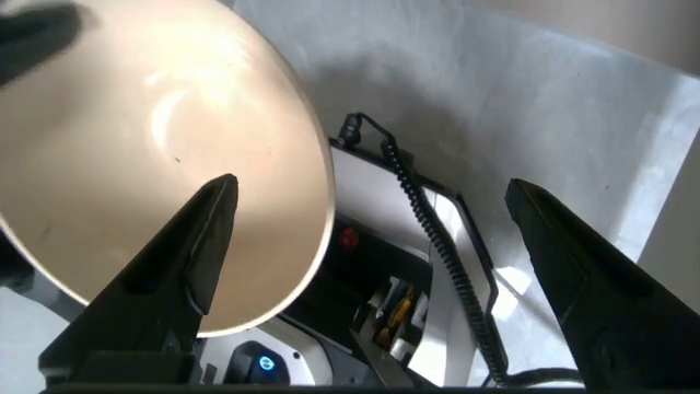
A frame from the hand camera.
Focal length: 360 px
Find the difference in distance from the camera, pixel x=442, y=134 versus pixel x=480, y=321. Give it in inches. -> 7.7 in
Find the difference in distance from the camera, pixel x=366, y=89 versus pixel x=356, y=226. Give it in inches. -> 6.3 in
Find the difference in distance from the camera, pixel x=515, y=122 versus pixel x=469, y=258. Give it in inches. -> 6.4 in
